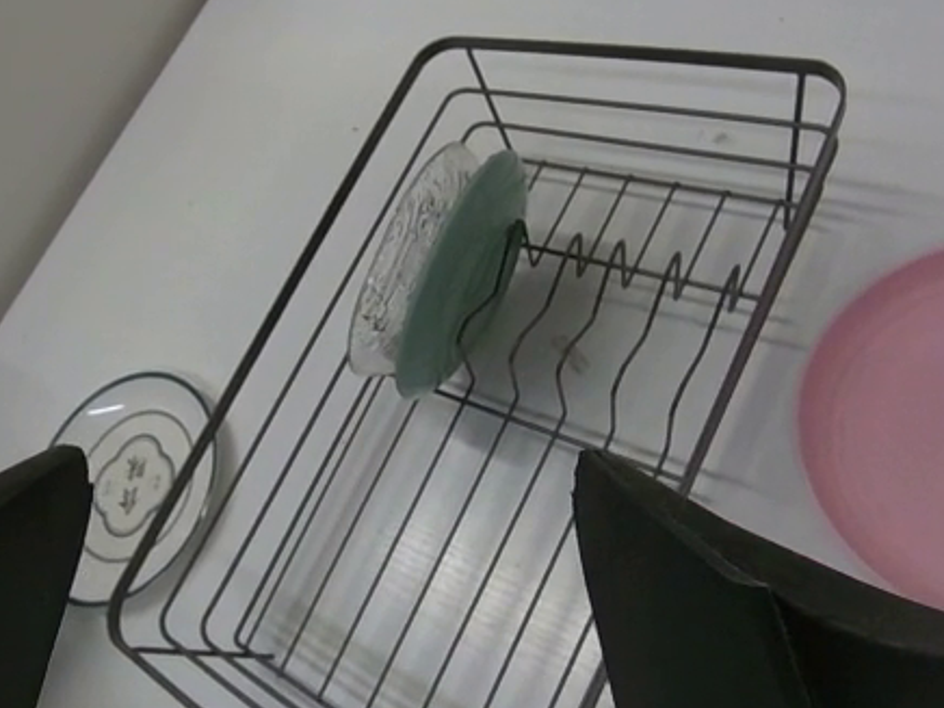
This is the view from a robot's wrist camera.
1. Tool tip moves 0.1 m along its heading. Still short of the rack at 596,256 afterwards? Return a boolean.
True
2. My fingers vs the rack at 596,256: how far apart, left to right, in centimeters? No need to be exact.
Right by 15 cm.
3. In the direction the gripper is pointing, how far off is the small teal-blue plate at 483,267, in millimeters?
250 mm.
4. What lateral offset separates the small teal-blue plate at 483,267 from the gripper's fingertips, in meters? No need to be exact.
Right by 0.07 m.
